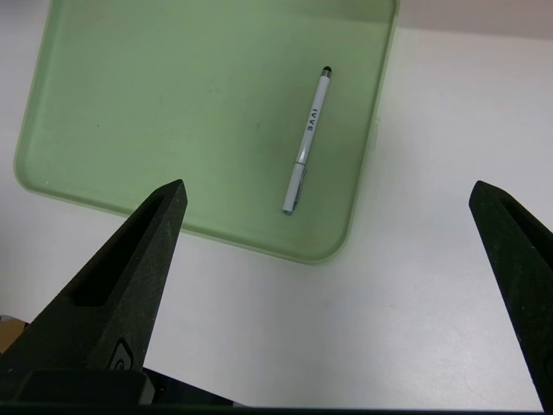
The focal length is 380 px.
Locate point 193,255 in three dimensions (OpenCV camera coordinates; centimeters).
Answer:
(-8.1, 4.7, 37.0)

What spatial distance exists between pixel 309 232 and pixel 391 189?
0.082 metres

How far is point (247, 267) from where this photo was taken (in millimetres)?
353

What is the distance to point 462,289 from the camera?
29.9cm

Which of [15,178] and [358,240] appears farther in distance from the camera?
[15,178]

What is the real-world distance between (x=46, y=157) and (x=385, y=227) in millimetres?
378

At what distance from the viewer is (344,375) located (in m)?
0.320

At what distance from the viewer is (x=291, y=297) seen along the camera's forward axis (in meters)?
0.339

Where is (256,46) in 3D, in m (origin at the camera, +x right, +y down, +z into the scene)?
(-0.019, -0.157, 0.368)

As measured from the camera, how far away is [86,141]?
41.8 cm

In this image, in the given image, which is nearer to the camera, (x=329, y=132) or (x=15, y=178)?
(x=329, y=132)

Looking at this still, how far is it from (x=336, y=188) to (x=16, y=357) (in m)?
0.292

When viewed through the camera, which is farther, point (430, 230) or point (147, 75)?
point (147, 75)

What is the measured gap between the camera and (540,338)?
0.077 meters

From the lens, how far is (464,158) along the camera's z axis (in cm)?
30.7

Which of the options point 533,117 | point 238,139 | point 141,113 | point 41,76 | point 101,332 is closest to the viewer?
point 101,332

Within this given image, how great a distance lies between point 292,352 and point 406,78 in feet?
0.868

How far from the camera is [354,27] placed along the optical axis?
1.121 ft

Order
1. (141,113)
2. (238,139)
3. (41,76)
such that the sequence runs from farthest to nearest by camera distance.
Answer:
(41,76), (141,113), (238,139)

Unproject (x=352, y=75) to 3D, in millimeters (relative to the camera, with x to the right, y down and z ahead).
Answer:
(69, -121, 339)

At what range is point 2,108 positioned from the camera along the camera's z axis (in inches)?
18.08

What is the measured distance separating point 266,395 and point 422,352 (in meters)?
0.144

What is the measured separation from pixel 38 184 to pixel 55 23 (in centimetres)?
18.8
